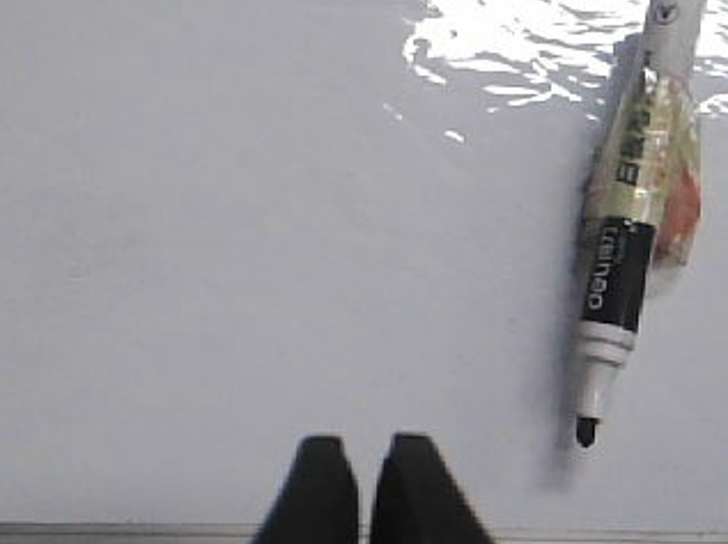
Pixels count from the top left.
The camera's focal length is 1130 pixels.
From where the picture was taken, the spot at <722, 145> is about 0.32 meters away.
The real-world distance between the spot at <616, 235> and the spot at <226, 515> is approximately 0.12 meters.
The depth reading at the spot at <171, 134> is 0.31 meters.
